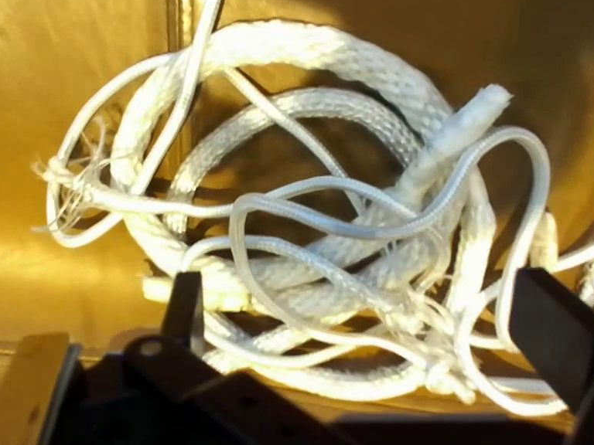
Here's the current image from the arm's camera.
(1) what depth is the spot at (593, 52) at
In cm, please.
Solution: 25.2 centimetres
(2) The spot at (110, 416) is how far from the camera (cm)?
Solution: 10.5 centimetres
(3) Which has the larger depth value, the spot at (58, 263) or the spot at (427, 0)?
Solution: The spot at (58, 263)
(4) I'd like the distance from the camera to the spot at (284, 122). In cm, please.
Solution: 26.9 centimetres
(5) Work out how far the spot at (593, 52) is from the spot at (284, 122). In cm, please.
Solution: 13.5 centimetres
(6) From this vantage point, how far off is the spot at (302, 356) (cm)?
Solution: 30.4 centimetres
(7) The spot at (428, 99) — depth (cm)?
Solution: 25.4 centimetres
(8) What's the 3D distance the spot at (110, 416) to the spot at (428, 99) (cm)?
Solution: 19.7 centimetres
